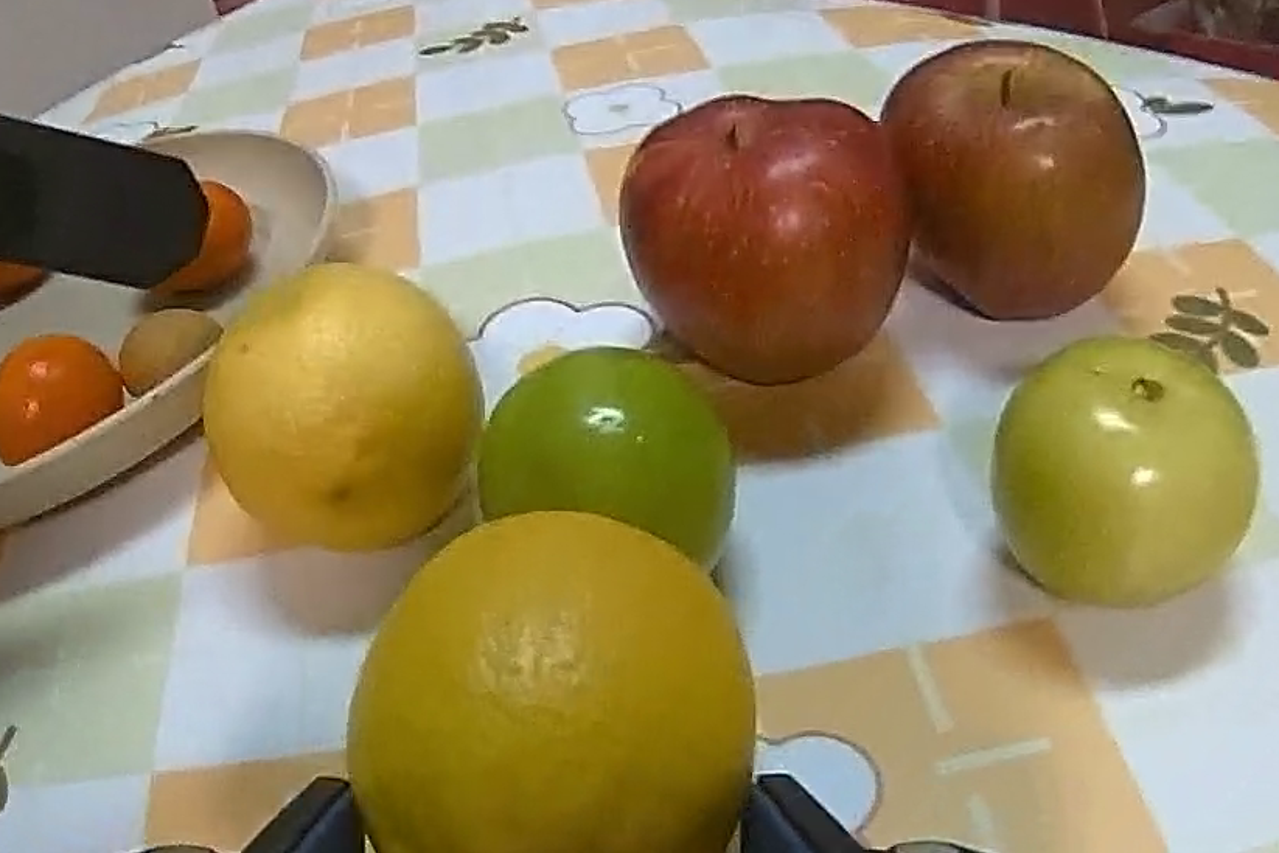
grip width for the dark red apple near (763, 218): 5.9 cm
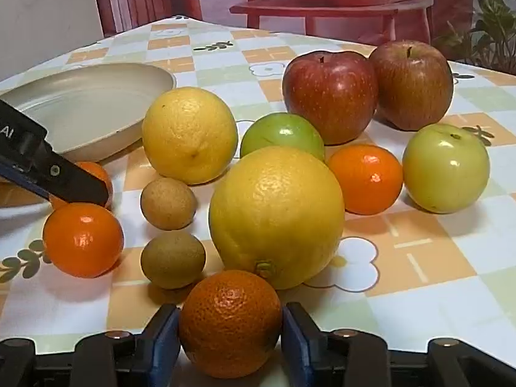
grip width for the small brown-yellow round fruit near (174, 260): 2.8 cm
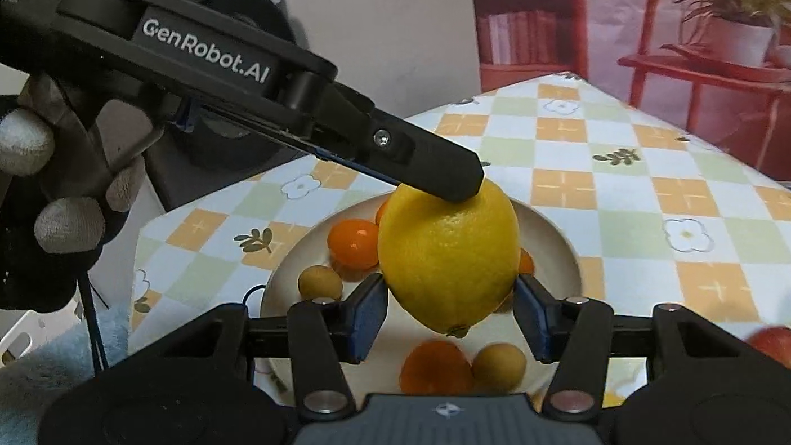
grip width for the lemon near (448, 259): 4.5 cm
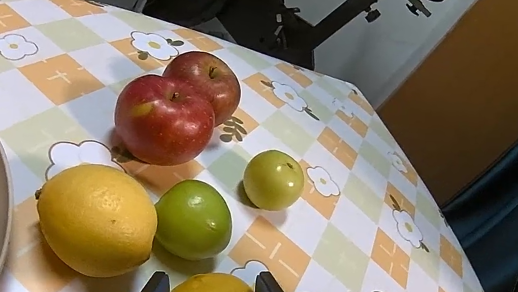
grip width for the large yellow citrus near (98, 220): 5.4 cm
